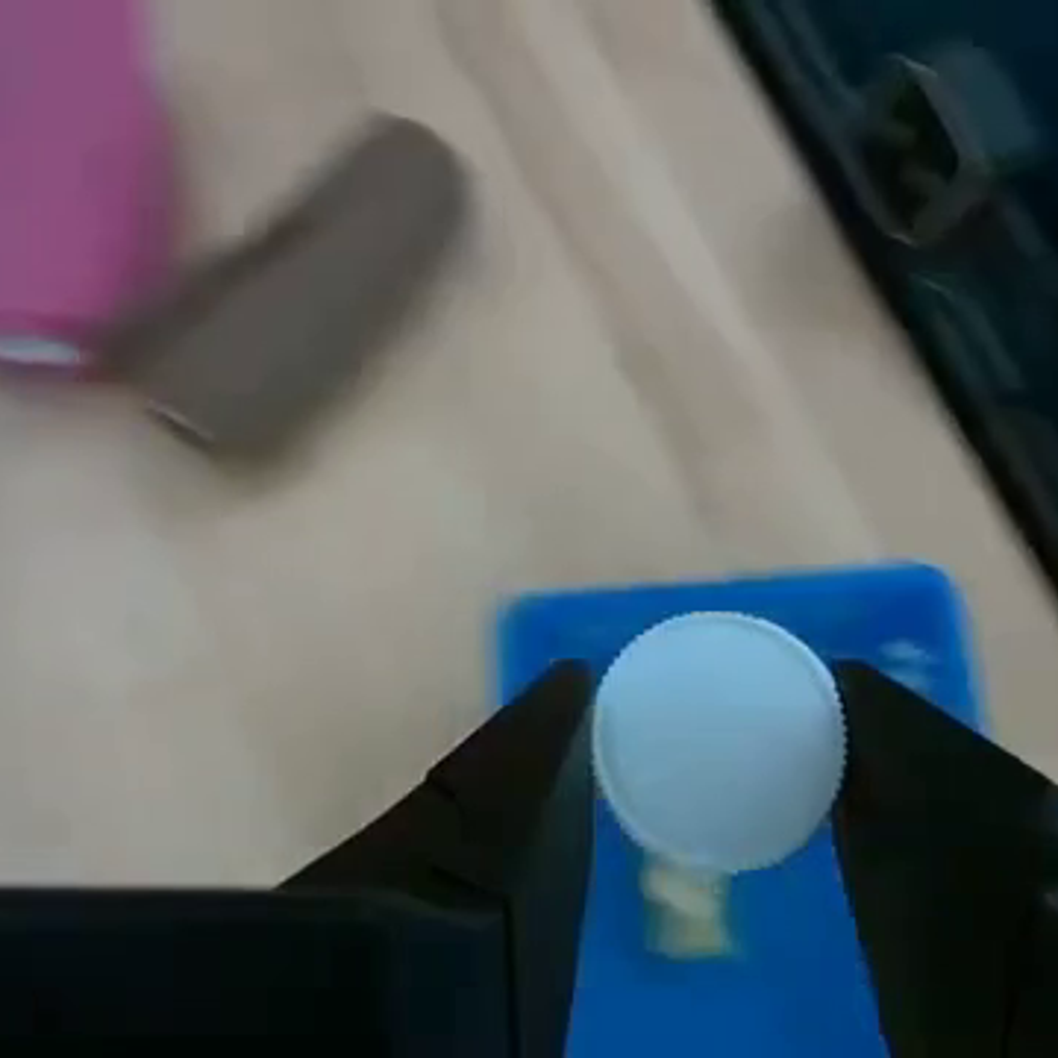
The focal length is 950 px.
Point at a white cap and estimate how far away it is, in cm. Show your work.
Pixel: (718, 739)
Edges: (718, 615), (718, 871)
Size in the image = 871 − 615 = 256 px
True size ≈ 2.5 cm
Distance from the camera = focal length × true size ÷ size in the image = 950 × 2.5 ÷ 256 = 9.3 cm
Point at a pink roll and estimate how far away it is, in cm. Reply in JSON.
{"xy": [57, 230], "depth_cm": 24.9}
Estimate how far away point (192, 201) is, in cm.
29.5
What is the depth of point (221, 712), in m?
0.266
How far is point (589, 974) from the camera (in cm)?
26.5
